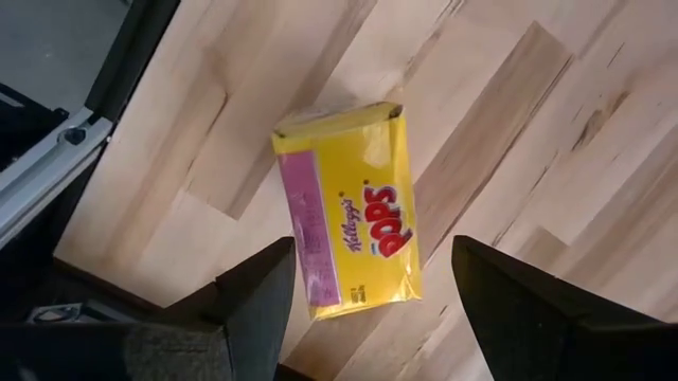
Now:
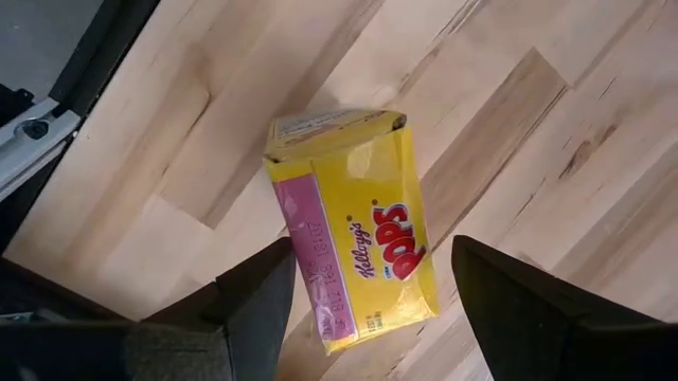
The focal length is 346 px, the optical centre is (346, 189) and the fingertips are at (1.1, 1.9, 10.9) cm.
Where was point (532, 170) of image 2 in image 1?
[543, 145]
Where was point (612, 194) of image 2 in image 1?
[630, 162]
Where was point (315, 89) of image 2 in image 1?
[324, 79]
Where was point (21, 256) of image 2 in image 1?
[68, 255]
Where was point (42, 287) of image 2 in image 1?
[87, 281]
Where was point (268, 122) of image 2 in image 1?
[282, 115]
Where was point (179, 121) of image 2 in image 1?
[200, 120]
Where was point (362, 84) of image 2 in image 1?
[369, 70]
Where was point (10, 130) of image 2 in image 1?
[53, 139]
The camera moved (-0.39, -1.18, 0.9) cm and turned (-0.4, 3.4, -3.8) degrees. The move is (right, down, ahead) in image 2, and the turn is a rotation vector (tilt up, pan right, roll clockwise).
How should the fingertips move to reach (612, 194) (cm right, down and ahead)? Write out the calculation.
In image 1: (630, 162)
Lens distortion: small
Without the rotation = (630, 162) rotated by (0.4, -3.4, 3.8) degrees = (598, 178)
Parallax in y = 178 - 194 = -16 px
Pixels from centre = 178 - 189 = -11 px
Depth = (focal length × move down - pixels from centre × move ahead) / parallax = (346 × (-1.18) - (-11) × 0.9) / (-16) = (-408.28 - (-9.9)) / (-16) = -398.38 / (-16) = 24.9 cm
Right of the camera ≈ 19.4 cm
Down from the camera ≈ 0.3 cm
From the fingertips = (right, down, depth) - fingertips = (19.4, 0.3, 24.9) - (1.1, 1.9, 10.9) = (18.3, -1.6, 14.0) cm
Is that point where the fingertips would close? no
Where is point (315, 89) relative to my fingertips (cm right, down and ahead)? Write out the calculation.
In image 1: (324, 79)
Lens distortion: small
Without the rotation = (324, 79) rotated by (0.4, -3.4, 3.8) degrees = (311, 74)
Parallax in y = 74 - 89 = -15 px
Pixels from centre = 74 - 189 = -115 px
Depth = (focal length × move down - pixels from centre × move ahead) / parallax = (346 × (-1.18) - (-115) × 0.9) / (-15) = (-408.28 - (-103.5)) / (-15) = -304.78 / (-15) = 20.3 cm
Right of the camera = (x - centre x) × depth / focal length = (315 - 346) × 20.3 / 346 = -1.8 cm
Down from the camera = (y - centre y) × depth / focal length = (89 - 189) × 20.3 / 346 = -5.9 cm
From the fingertips = (right, down, depth) - fingertips = (-1.8, -5.9, 20.3) - (1.1, 1.9, 10.9) = (-2.9, -7.8, 9.4) cm
Is that point where the fingertips would close? no
